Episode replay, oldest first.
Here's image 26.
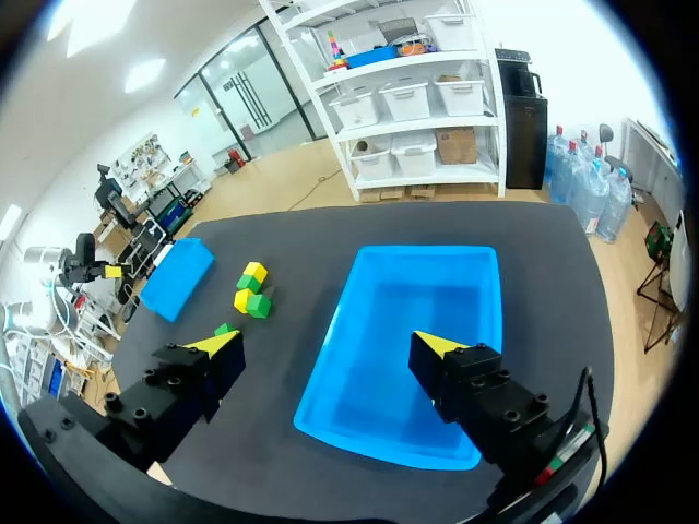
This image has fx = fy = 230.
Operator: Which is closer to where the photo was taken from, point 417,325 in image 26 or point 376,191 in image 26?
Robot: point 417,325 in image 26
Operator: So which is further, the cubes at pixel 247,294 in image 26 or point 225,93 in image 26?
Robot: point 225,93 in image 26
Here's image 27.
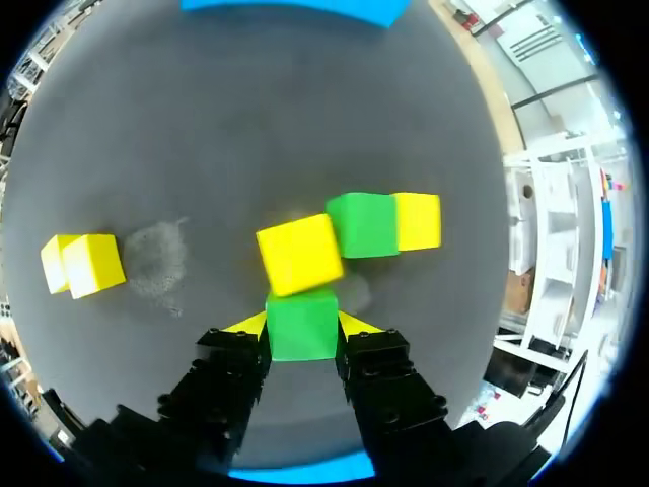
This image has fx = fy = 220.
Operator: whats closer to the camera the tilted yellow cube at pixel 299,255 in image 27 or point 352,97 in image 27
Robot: tilted yellow cube at pixel 299,255 in image 27
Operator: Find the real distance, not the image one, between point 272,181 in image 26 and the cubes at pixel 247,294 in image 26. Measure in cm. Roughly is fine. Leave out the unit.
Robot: 269
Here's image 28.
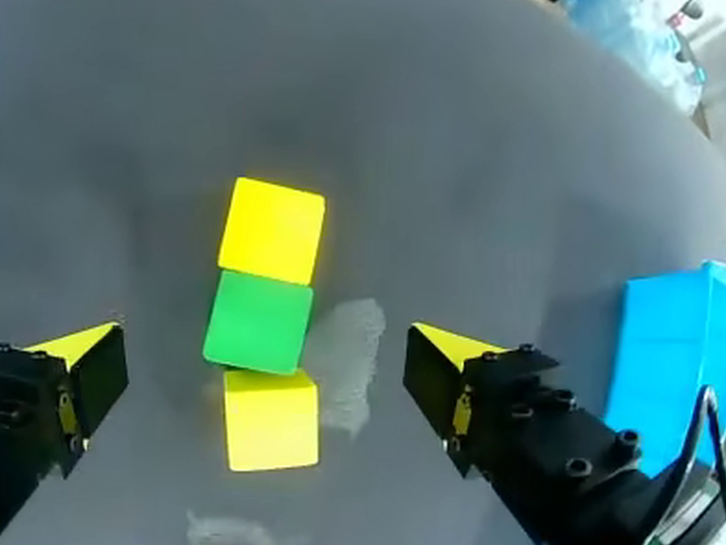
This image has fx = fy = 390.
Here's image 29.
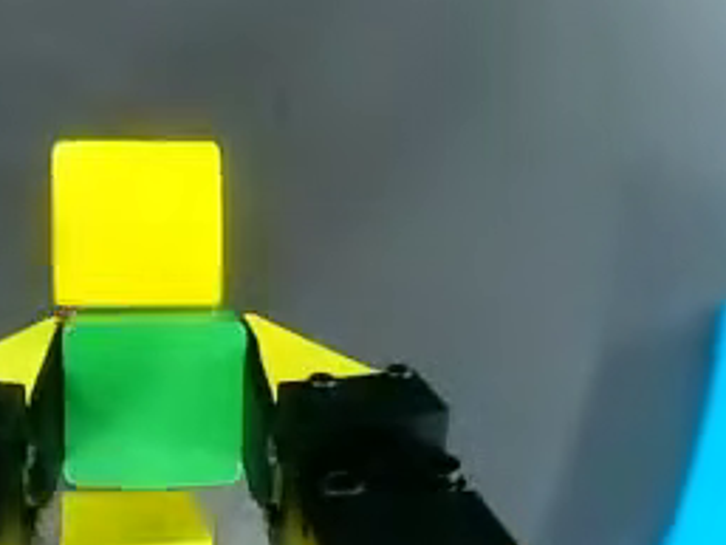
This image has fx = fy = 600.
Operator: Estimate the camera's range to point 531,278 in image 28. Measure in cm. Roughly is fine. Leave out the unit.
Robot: 19
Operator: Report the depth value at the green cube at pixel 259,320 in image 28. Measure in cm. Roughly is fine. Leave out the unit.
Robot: 12
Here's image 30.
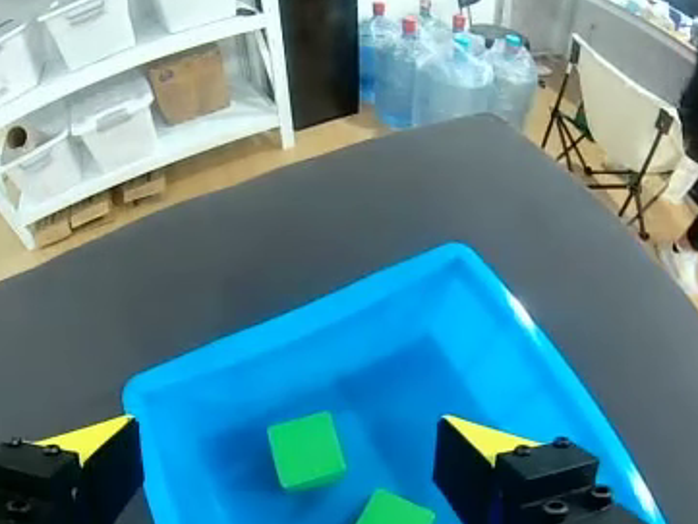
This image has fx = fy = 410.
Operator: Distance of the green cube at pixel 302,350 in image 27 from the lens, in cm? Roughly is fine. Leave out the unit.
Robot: 9
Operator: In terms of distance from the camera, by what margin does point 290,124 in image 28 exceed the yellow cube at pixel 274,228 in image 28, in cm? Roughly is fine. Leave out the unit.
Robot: 3
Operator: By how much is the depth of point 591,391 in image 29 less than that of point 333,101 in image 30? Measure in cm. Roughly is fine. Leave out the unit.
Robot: 142
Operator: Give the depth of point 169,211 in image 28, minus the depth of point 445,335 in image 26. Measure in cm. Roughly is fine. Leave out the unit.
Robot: -11
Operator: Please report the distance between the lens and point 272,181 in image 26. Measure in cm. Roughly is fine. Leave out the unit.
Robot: 279
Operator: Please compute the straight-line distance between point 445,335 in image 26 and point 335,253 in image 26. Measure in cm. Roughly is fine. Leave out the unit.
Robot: 24
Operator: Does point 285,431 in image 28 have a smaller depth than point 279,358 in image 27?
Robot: No.
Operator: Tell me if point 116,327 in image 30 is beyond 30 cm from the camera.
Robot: No.
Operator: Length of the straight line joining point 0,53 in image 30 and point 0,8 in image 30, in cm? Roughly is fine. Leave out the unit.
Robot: 48
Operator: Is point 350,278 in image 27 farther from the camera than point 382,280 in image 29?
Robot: No.
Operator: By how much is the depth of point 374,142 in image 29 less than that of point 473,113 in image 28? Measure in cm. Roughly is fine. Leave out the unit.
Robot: 3
